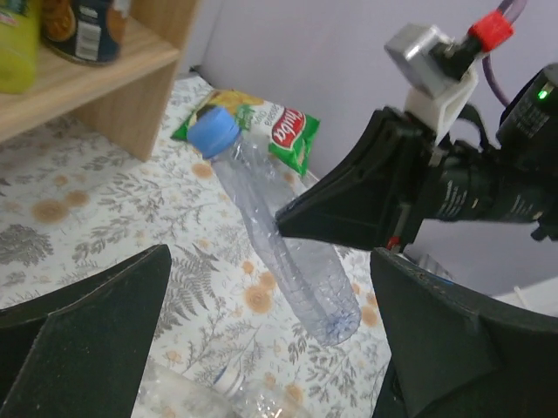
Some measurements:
Q1. Tell me the distance from the viewpoint to the bottle seen at (292, 261). [m] Tell me briefly.
A1. It's roughly 0.273 meters from the lens.

Q2. I'm trying to figure out if pixel (245, 264) or pixel (53, 375) is closer to the camera. Which? Tell me briefly.
A2. Pixel (53, 375).

Q3. Find the distance between pixel (513, 299) and the camera. [m] Tell me briefly.
A3. Roughly 0.476 meters.

